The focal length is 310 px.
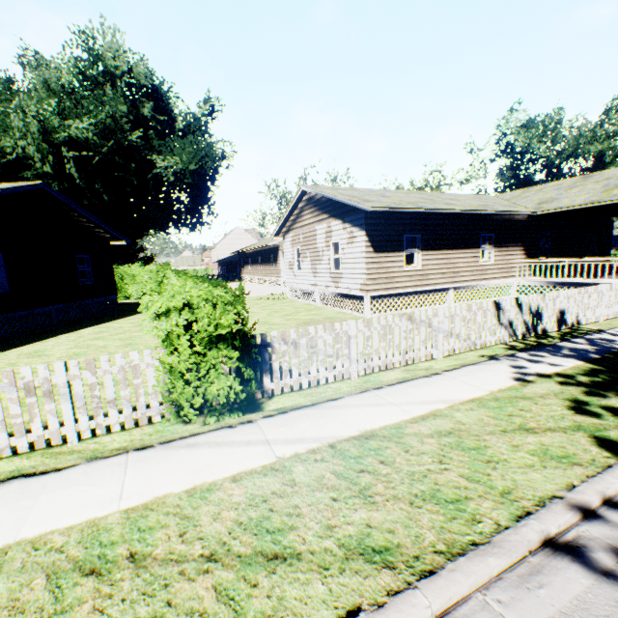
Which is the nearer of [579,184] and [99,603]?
[99,603]

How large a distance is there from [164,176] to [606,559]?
42698mm

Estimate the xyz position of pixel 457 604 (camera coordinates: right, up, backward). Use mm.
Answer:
(1103, -2202, -2299)

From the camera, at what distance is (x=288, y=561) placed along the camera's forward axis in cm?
257

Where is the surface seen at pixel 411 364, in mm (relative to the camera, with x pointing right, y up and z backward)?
(2475, -1336, -7438)

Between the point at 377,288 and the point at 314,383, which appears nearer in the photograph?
the point at 314,383

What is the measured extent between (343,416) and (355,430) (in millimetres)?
436

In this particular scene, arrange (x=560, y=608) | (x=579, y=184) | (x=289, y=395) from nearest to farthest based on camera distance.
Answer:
1. (x=560, y=608)
2. (x=289, y=395)
3. (x=579, y=184)

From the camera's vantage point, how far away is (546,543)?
2.75 meters

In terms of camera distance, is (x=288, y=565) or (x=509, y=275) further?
(x=509, y=275)

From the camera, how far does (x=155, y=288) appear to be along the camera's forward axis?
5809 millimetres

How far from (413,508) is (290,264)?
62.9 feet

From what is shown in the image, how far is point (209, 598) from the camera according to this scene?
232 cm

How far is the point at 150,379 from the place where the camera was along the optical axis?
5016 mm

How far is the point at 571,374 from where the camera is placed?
6.12 meters

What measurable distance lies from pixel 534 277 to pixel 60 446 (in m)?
20.1

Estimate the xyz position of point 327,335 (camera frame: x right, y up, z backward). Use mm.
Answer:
(383, -540, -6281)

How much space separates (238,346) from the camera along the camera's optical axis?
16.6 feet

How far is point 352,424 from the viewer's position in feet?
15.4

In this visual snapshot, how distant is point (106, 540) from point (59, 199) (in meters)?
17.7

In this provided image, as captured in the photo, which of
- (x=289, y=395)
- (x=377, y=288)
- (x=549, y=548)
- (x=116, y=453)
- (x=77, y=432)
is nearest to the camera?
(x=549, y=548)

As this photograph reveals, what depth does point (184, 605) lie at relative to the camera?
7.47 feet

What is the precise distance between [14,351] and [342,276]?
13.0m
